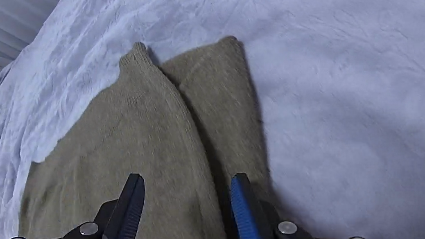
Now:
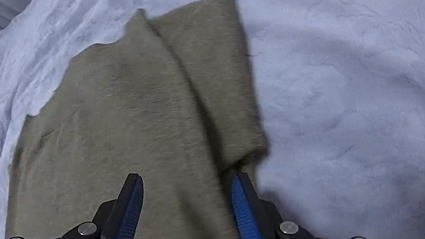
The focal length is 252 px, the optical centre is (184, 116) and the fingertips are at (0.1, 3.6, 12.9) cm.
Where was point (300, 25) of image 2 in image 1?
[326, 83]
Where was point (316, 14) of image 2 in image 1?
[344, 67]
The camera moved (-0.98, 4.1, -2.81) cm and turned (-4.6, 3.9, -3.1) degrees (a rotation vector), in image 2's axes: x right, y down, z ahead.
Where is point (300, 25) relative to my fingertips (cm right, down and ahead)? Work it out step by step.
In image 1: (326, 83)
Lens distortion: too large to triangulate
Depth: about 15.9 cm
Right of the camera: about 8.3 cm
Down from the camera: about -6.6 cm
From the fingertips = (right, down, depth) - fingertips = (8.3, -6.6, 15.9) - (0.1, 3.6, 12.9) = (8.2, -10.2, 3.0) cm
If I closed now, would that point be between the fingertips? no
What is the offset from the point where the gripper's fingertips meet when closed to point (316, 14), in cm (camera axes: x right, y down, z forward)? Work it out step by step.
In image 1: (344, 67)
Lens distortion: too large to triangulate
Depth: about 15.3 cm
Right of the camera: about 9.5 cm
Down from the camera: about -7.4 cm
From the fingertips = (right, down, depth) - fingertips = (9.5, -7.4, 15.3) - (0.1, 3.6, 12.9) = (9.4, -11.0, 2.4) cm
If I closed now, would that point be between the fingertips? no
